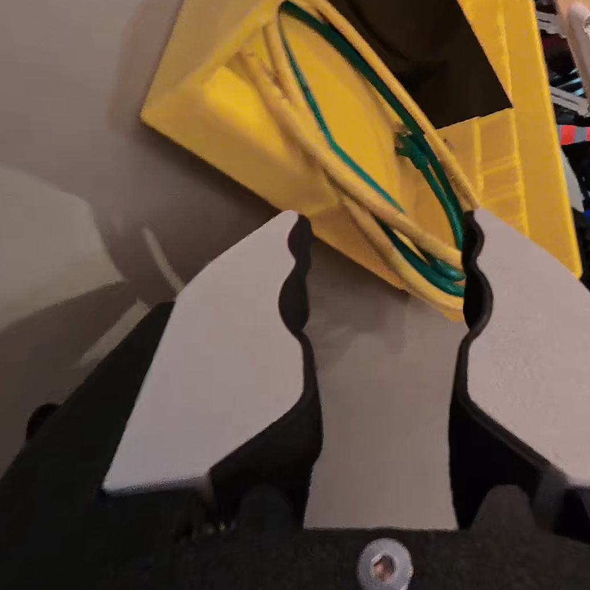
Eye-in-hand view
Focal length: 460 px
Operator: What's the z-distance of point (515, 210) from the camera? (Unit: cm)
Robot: 25.7 cm
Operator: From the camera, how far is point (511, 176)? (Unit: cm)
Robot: 26.6 cm
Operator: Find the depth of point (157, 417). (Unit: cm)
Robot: 7.7 cm
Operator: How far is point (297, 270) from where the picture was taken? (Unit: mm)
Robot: 102 mm
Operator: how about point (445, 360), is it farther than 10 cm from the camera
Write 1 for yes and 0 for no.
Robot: 1
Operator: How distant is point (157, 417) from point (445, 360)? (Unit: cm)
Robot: 26.2 cm
